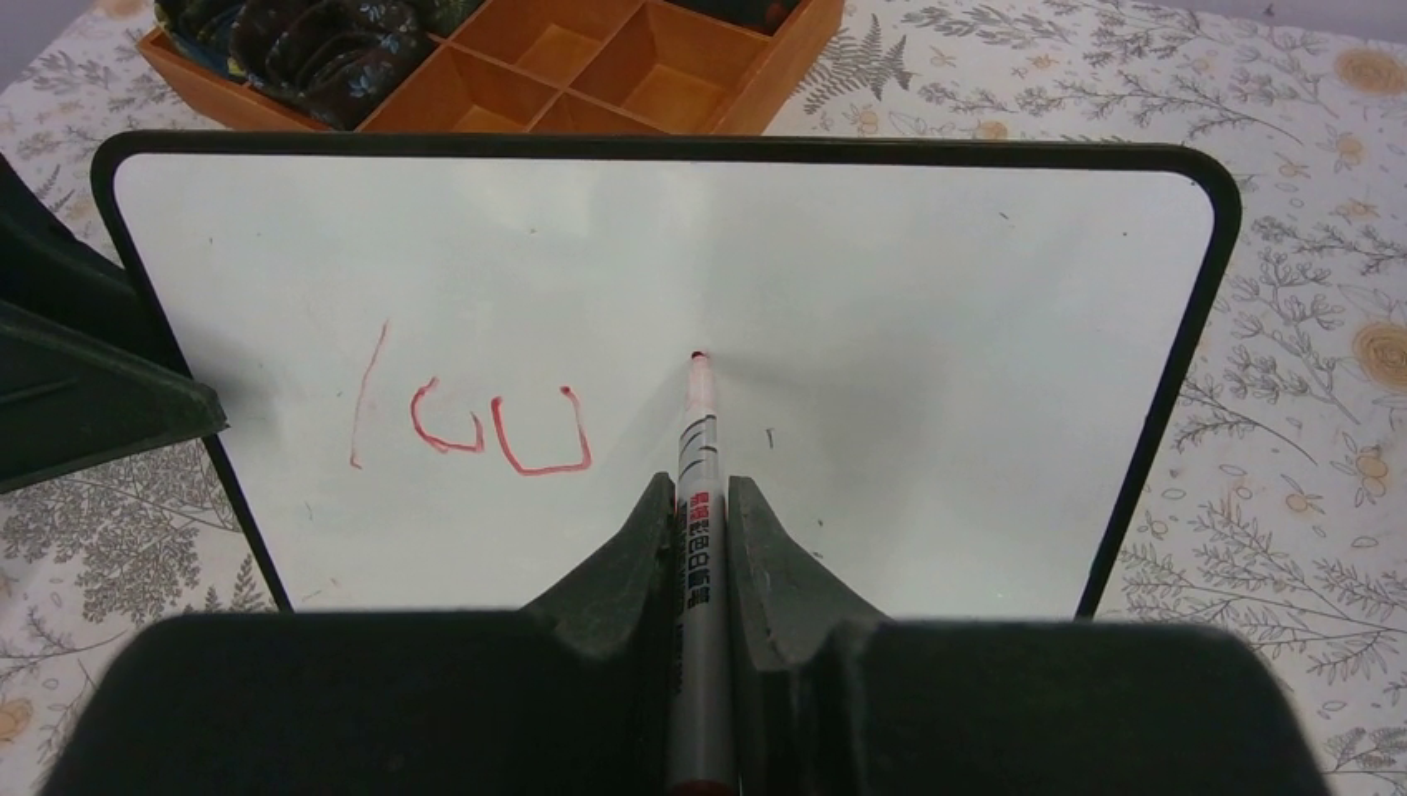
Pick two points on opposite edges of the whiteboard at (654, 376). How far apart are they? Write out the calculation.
Physical size ≈ 28.6 cm
Endpoints: (192, 370), (1159, 383)
Apparent size = √((1159 - 192)² + (383 - 370)²) = 967 px
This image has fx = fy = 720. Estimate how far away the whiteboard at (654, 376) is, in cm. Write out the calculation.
Depth = focal length · physical size / apparent size = 720 · 28.6 / 967 = 21.3 cm
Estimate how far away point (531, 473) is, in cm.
23.2
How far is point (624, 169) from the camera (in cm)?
17.7
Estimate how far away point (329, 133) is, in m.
0.180
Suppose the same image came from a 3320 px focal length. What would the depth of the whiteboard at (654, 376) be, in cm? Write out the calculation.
Depth = focal length · physical size / apparent size = 3320 · 28.6 / 967 = 98.2 cm
